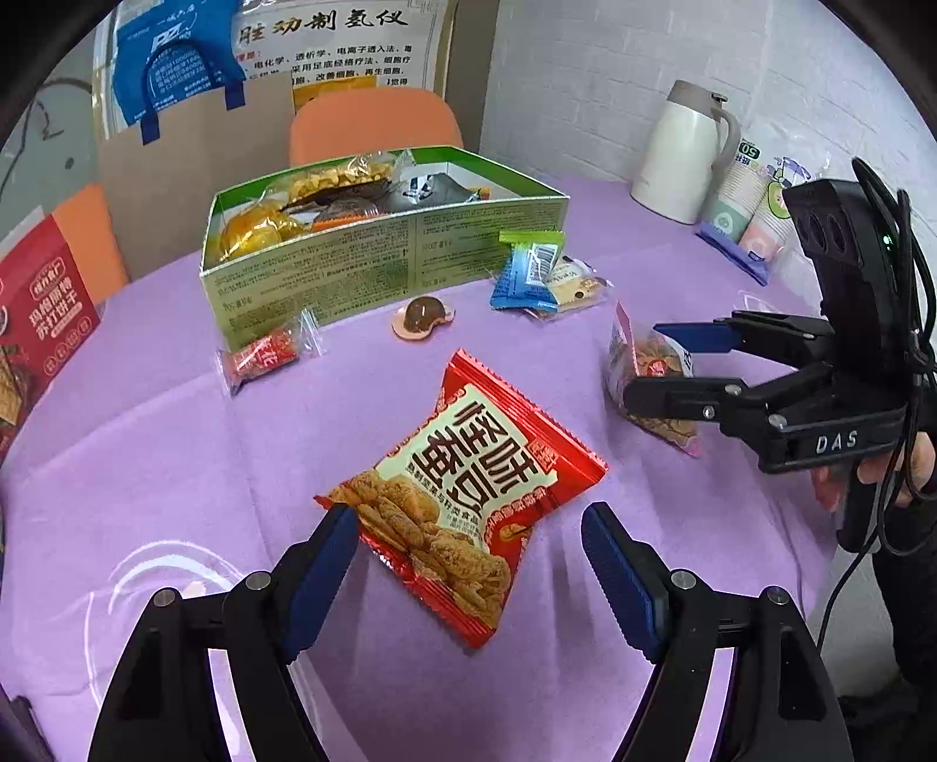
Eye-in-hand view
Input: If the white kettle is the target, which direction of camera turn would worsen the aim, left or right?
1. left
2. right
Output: 1
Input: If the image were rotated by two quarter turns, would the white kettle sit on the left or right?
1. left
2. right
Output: 1
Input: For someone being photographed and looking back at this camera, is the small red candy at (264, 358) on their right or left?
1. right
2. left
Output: 1
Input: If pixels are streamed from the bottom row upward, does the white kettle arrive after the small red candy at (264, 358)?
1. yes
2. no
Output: 1
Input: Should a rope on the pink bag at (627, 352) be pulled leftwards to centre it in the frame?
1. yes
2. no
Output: 1
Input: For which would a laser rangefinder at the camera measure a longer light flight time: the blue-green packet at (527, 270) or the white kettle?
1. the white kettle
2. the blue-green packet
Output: 1
